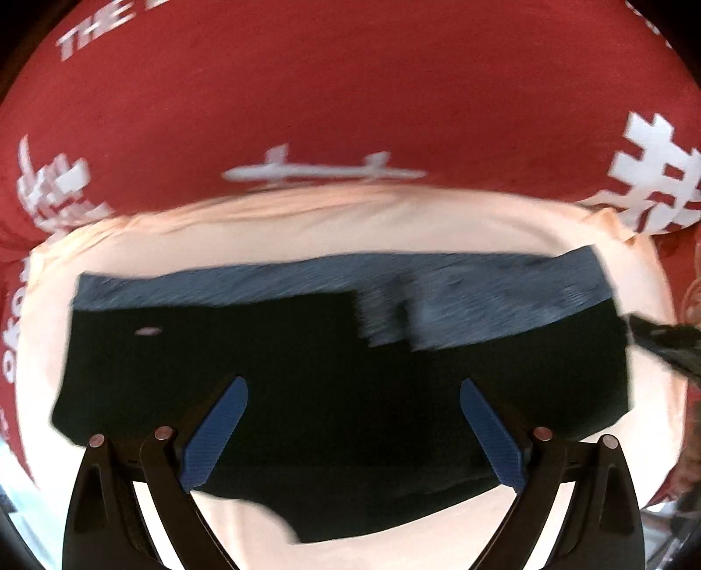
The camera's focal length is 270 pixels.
please estimate depth for the black pants near column 306, row 364
(Unit: millimetres) No need to be exact. Don't use digits. -> one hundred eighty-four millimetres
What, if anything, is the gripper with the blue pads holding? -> It isn't holding anything; its jaws are open over the black garment.
Could you estimate how much farther pixel column 124, row 291 is from the camera than pixel column 439, row 146? (Unit: millimetres) No need to be exact. Don't use digits. -> forty-one millimetres
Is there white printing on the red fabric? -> Yes, there is
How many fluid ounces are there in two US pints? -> There are 32 US fluid ounces in two US pints.
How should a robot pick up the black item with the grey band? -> Pinch the fabric gently and lift slowly
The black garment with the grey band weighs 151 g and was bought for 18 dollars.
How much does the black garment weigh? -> 151 g
